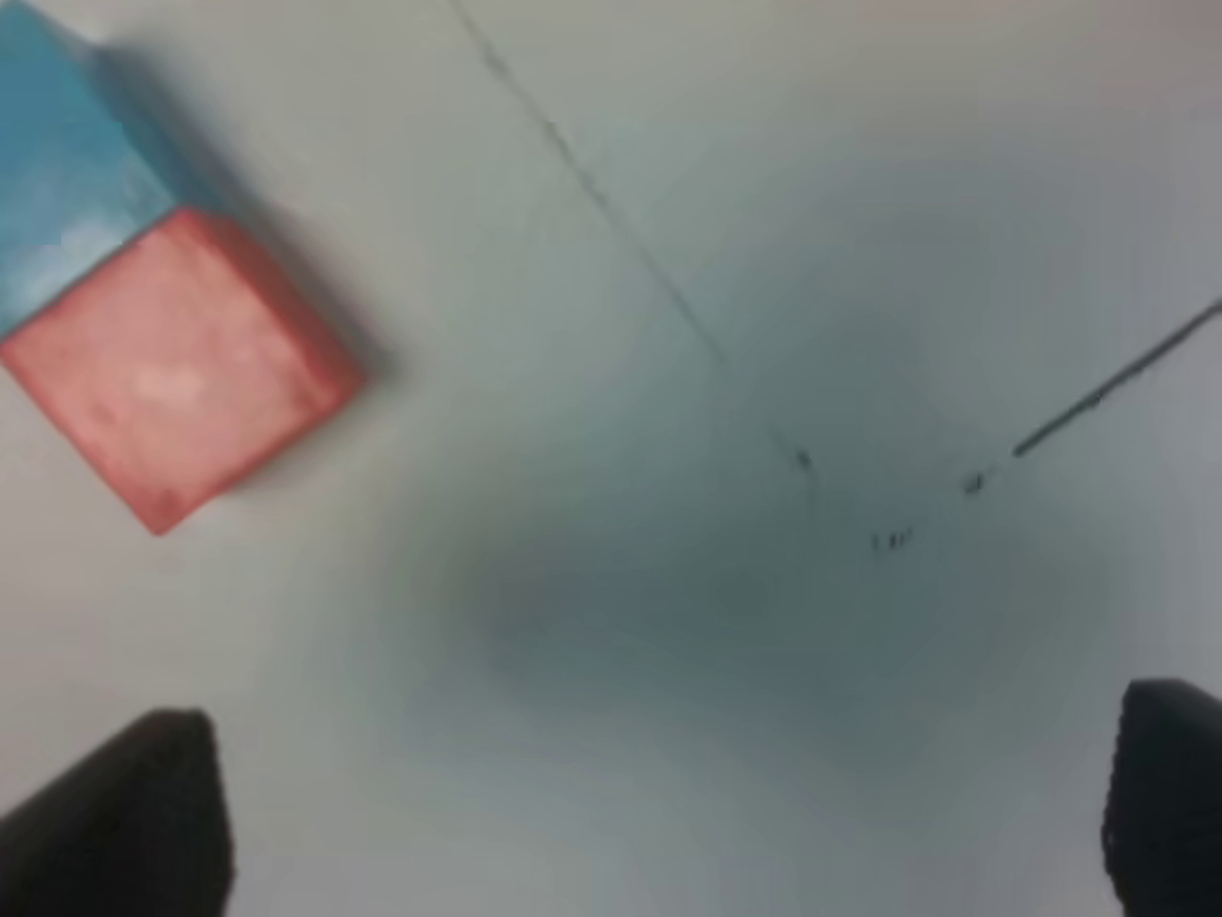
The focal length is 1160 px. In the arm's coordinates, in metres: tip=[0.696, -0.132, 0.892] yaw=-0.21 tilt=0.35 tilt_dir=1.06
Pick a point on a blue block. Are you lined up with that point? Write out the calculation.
Blue block: pixel (90, 172)
Spot straight below the gripper: (540, 566)
Error right in the picture ~ -0.076 m
Error up in the picture ~ 0.071 m
Picture right, in the arm's axes = (cos(yaw), sin(yaw)) = (cos(-0.21), sin(-0.21)) = (0.978, -0.208)
Picture up, in the arm's axes = (-sin(yaw), cos(yaw)) = (0.208, 0.978)
Move = error right * picture right + error up * picture up = -0.076 * (0.978, -0.208) + 0.071 * (0.208, 0.978) = (-0.060, 0.085) m
Goal = tip + move = (0.696, -0.132) + (-0.060, 0.085) = (0.636, -0.047) m
Distance to move = sqrt((-0.060)**2 + 0.085**2) = 0.104 m
Lined up (within 0.02 m)? 0.104 >= 0.02, so no
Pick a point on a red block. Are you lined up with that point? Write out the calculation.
Red block: pixel (184, 363)
Spot straight below the gripper: (540, 566)
Error right in the picture ~ -0.063 m
Error up in the picture ~ 0.040 m
Picture right, in the arm's axes = (cos(yaw), sin(yaw)) = (cos(-0.21), sin(-0.21)) = (0.978, -0.208)
Picture up, in the arm's axes = (-sin(yaw), cos(yaw)) = (0.208, 0.978)
Move = error right * picture right + error up * picture up = -0.063 * (0.978, -0.208) + 0.040 * (0.208, 0.978) = (-0.053, 0.052) m
Goal = tip + move = (0.696, -0.132) + (-0.053, 0.052) = (0.643, -0.080) m
Distance to move = sqrt((-0.053)**2 + 0.052**2) = 0.074 m
Lined up (within 0.02 m)? 0.074 >= 0.02, so no
